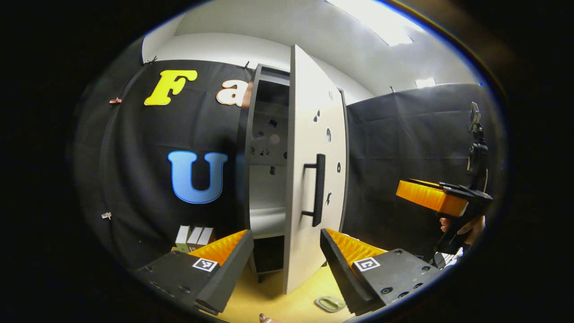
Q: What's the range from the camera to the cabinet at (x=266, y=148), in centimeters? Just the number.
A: 71.6
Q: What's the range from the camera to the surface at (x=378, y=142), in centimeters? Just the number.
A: 112.2
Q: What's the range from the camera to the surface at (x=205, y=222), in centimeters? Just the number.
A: 64.4
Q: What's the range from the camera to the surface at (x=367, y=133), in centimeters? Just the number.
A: 121.1
